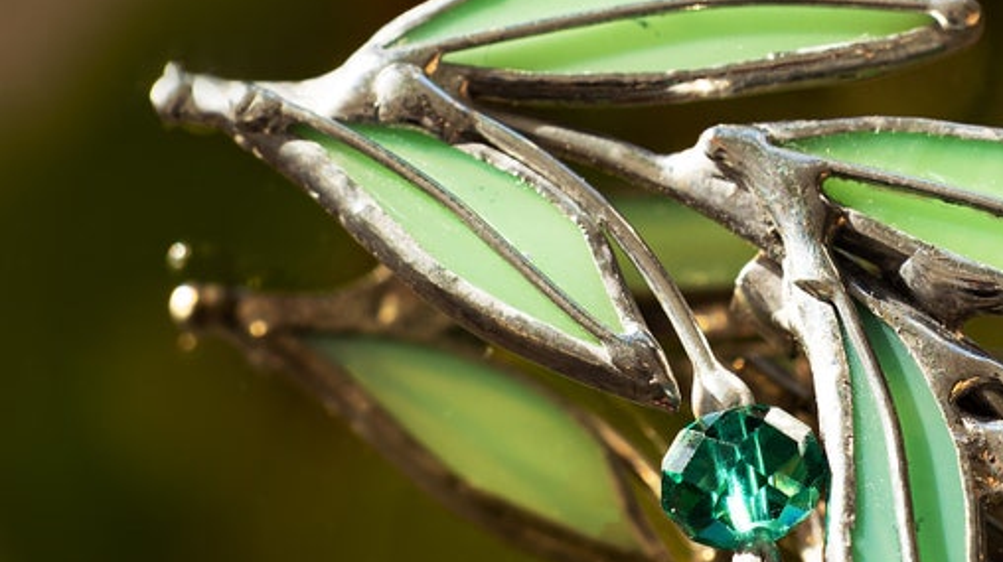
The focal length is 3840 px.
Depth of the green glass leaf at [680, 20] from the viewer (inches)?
~6.3 in

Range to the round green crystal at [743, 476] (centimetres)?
~14.7 cm

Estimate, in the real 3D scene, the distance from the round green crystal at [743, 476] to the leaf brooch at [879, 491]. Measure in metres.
~0.006 m

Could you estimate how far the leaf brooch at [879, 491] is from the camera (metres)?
~0.144 m

